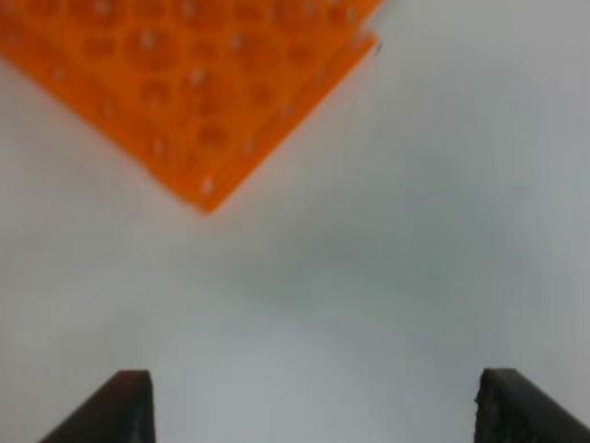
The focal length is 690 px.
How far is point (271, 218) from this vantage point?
0.381 metres

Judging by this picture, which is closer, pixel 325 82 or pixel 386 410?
pixel 386 410

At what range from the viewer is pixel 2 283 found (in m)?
0.332

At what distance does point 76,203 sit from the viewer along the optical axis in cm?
36.1

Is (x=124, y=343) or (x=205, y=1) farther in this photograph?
(x=205, y=1)

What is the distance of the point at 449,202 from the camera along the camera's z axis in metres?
0.415

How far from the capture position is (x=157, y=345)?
1.087ft

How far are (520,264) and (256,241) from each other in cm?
15.6

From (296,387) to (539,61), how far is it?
0.301 metres

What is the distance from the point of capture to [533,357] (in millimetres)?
376

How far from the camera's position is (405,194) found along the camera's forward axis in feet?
1.346

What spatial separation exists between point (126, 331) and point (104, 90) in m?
0.119

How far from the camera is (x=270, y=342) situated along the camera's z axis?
345mm

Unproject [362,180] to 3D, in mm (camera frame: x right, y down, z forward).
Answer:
(40, -24, 409)

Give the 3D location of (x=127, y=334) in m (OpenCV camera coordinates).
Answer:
(-0.080, 0.054, 0.331)

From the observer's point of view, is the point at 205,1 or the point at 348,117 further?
the point at 348,117

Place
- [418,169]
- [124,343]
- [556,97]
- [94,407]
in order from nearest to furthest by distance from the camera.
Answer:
[94,407], [124,343], [418,169], [556,97]

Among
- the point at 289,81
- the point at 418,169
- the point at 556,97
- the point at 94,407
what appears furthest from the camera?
the point at 556,97

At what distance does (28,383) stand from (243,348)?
0.099 meters

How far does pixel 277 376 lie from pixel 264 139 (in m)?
0.125

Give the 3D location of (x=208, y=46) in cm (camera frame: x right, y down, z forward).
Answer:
(-4.5, -9.1, 36.3)

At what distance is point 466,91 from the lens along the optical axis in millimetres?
463

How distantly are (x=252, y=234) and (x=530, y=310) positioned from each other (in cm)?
16.3
